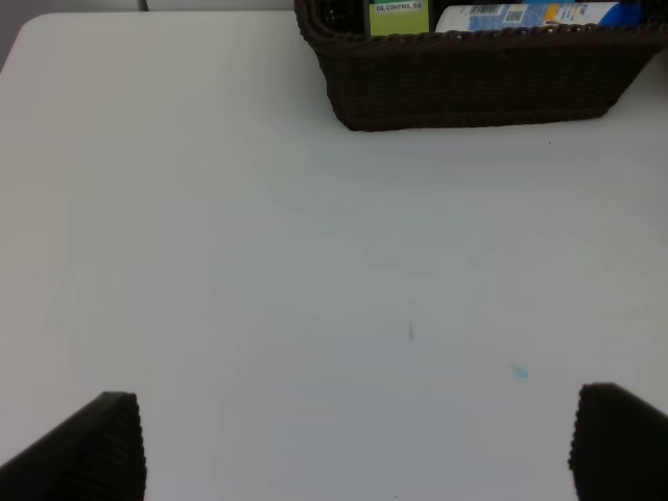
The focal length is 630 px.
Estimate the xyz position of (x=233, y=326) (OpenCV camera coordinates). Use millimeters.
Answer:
(-76, 51, 454)

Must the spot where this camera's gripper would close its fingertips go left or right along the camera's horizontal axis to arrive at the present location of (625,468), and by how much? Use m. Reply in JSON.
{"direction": "right", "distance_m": 0.043}

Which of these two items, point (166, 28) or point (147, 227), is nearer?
point (147, 227)

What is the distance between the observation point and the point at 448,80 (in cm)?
52.6

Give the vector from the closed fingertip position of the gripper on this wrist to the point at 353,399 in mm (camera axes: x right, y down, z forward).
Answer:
(6, 66, 298)

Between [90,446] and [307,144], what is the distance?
486 millimetres

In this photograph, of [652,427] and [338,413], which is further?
[338,413]

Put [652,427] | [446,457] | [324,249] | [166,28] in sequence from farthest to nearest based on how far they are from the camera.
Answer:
[166,28] > [324,249] > [446,457] > [652,427]

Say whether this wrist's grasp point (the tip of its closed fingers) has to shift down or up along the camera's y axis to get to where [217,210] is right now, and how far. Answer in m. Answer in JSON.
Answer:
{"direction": "up", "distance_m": 0.067}

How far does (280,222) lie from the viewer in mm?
513

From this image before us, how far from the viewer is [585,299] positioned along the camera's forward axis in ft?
1.56

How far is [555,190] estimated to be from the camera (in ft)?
1.77

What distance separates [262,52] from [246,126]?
110 mm

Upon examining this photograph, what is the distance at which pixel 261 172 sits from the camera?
1.796ft

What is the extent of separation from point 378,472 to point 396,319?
4.34 inches

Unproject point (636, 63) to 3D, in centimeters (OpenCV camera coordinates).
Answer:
(24.3, -15.7, 52.3)

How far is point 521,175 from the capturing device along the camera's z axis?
54.9 centimetres

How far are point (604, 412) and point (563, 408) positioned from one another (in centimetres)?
33.7

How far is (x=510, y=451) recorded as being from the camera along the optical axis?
0.40 meters

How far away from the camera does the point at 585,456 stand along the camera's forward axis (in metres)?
0.12

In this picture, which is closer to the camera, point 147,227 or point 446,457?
point 446,457

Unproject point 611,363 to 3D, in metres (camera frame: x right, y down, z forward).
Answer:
(0.188, 0.076, 0.443)

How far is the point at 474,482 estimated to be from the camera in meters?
0.39

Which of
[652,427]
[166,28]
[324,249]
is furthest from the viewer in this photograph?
[166,28]

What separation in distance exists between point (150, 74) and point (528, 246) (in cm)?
39.4

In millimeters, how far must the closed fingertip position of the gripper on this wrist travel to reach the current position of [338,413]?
302

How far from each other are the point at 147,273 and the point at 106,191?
0.10m
